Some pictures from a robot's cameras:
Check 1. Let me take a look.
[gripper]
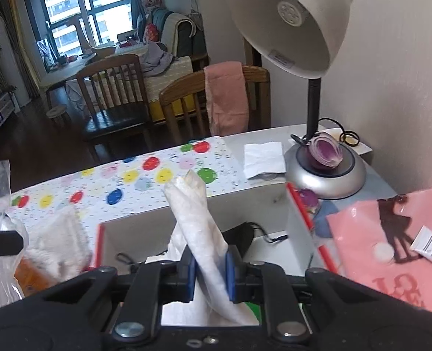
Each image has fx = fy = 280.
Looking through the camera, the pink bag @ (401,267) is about 13 in away.
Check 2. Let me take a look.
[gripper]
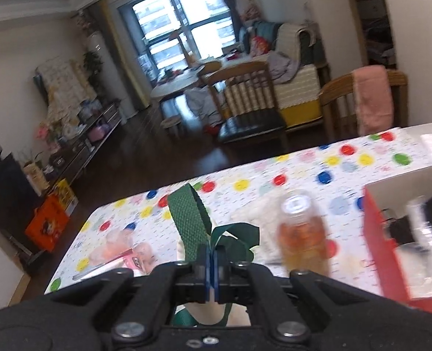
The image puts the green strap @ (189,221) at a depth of 7 in.
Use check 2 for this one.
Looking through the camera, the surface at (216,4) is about 154 in away.
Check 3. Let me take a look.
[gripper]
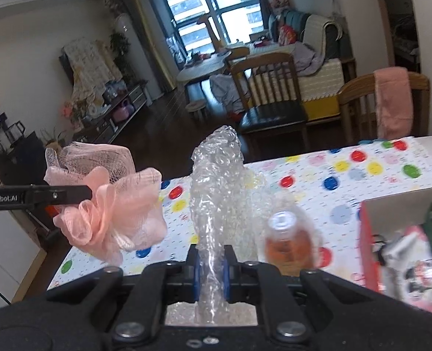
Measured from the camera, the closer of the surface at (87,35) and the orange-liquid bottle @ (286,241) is the orange-liquid bottle @ (286,241).
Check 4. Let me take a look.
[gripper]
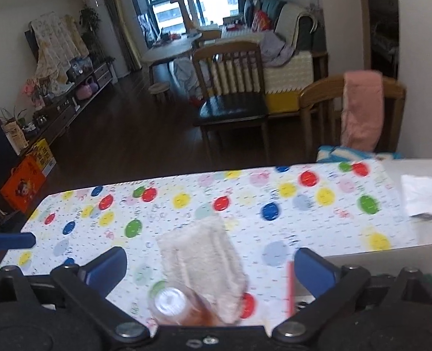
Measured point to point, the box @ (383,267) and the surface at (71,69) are 155 in apart.
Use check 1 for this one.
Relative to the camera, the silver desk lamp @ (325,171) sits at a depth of 19 in.
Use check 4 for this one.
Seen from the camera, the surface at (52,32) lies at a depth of 108 in.
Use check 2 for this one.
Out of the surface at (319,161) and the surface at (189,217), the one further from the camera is the surface at (319,161).
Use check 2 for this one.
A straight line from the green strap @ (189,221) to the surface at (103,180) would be 115 in long.
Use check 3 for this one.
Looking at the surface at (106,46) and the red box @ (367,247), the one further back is the surface at (106,46).
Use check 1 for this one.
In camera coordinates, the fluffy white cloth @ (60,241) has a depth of 18 in.
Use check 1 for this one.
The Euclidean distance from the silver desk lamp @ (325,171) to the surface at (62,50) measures 187 in.
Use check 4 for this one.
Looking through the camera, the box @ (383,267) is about 12 in away.
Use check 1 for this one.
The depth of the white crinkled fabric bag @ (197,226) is 5 in.
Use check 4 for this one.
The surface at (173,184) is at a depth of 25 in.
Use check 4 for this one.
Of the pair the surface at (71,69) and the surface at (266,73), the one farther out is the surface at (71,69).
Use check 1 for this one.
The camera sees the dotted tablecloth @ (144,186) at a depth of 22 in.
